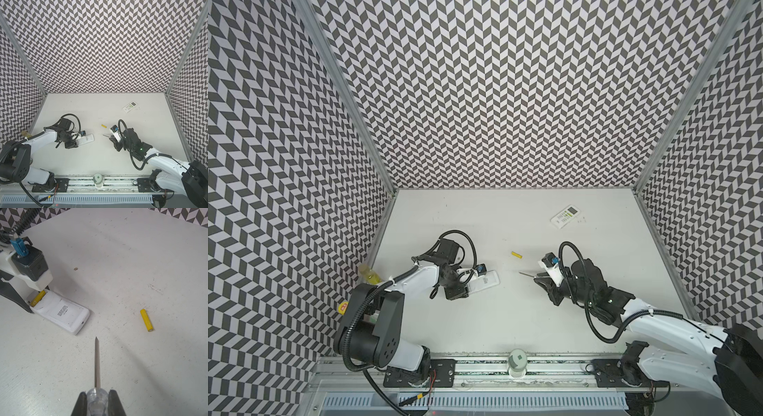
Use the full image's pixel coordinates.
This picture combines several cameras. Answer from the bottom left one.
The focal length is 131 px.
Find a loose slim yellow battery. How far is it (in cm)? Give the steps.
Position in the image: (147, 319)
Opposite edges: (141, 309), (151, 330)
Size in the image = sqrt((151 - 141)^2 + (330 - 309)^2) = 23 px
Real size: about 4.4 cm
Depth = focal length * real size / size in the image = 131 * 4.4 / 23 = 25.1 cm
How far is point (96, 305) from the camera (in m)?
0.29
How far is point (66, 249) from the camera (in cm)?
42.2
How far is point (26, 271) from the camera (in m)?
0.17
